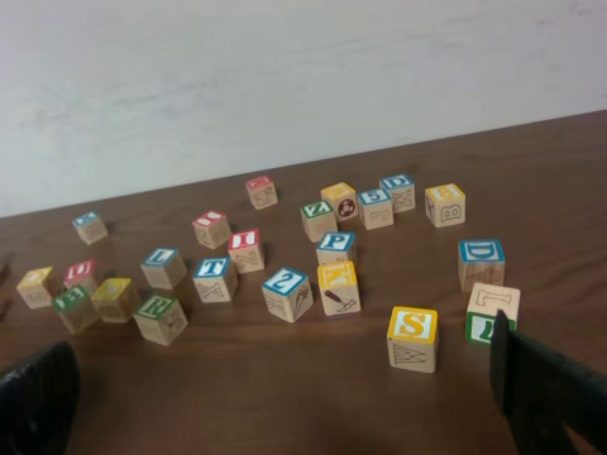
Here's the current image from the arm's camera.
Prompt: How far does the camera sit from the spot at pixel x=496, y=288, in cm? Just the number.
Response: 29.3

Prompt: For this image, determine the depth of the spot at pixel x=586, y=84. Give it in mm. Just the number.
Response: 570

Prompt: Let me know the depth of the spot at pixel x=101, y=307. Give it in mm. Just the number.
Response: 374

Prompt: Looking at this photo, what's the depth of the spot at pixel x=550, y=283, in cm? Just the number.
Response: 33.3

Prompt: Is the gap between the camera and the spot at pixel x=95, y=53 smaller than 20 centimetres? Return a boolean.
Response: false

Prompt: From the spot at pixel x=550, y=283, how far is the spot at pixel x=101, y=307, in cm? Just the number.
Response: 38.7

